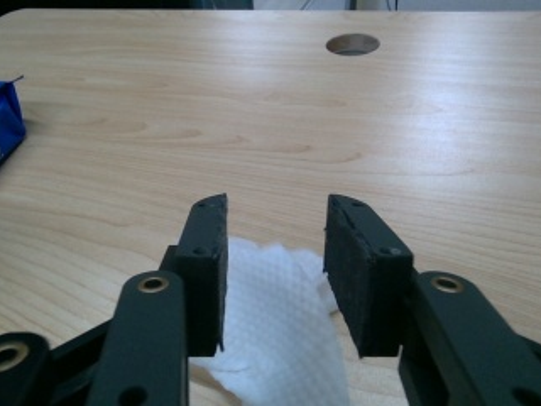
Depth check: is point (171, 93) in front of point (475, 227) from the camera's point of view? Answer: No.
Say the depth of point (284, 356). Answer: I'd say 14.2 cm.
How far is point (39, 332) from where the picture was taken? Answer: Its depth is about 17.1 cm.
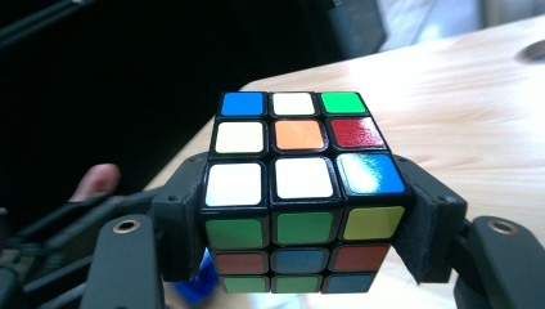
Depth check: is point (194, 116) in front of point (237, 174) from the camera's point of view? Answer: No.
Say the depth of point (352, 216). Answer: I'd say 6.9 cm.
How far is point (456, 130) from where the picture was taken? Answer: Its depth is about 27.3 cm.
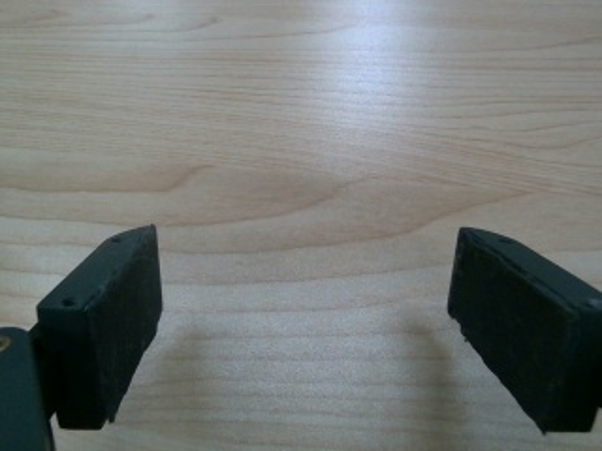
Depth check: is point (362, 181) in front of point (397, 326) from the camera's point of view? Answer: No.
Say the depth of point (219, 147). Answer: I'd say 15.0 cm.
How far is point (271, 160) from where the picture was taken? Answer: Its depth is about 14.7 cm.
